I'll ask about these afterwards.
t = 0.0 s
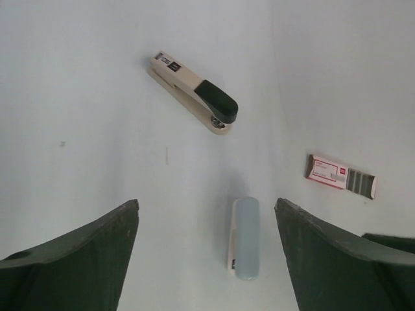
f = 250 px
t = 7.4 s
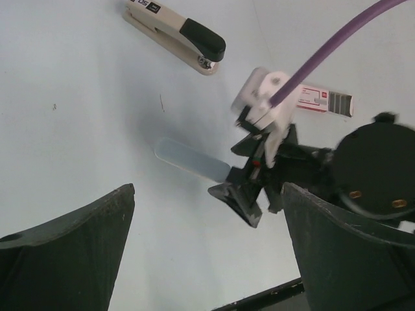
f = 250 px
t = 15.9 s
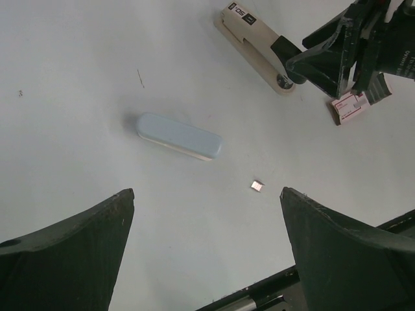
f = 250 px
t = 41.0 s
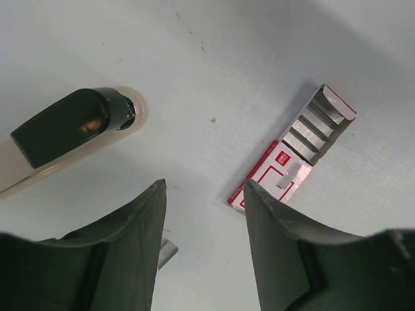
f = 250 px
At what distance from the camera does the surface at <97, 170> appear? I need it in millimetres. 211 mm
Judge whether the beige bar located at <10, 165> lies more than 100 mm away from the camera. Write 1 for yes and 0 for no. 1
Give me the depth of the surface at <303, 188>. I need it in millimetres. 228 mm
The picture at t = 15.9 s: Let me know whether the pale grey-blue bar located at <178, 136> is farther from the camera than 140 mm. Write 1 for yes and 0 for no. 1
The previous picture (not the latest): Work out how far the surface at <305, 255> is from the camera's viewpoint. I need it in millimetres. 114 mm
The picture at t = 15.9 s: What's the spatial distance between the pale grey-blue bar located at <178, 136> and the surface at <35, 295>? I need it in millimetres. 233 mm
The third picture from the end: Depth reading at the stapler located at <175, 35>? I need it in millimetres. 350 mm
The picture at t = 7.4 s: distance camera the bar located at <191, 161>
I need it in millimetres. 331 mm
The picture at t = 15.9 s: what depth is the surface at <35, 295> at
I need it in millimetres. 65 mm
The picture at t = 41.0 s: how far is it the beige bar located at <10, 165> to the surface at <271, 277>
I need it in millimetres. 221 mm
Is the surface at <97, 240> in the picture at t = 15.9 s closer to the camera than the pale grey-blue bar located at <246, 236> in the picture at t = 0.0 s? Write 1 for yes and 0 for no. 1
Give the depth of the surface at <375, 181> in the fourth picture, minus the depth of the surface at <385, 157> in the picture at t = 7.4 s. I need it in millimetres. 77 mm
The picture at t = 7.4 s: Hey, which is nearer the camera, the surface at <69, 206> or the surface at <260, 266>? the surface at <69, 206>
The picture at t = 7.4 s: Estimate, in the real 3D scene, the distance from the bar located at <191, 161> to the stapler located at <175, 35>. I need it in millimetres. 177 mm
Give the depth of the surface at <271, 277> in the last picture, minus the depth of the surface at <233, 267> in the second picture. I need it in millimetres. -302 mm
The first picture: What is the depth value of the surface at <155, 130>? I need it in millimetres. 360 mm
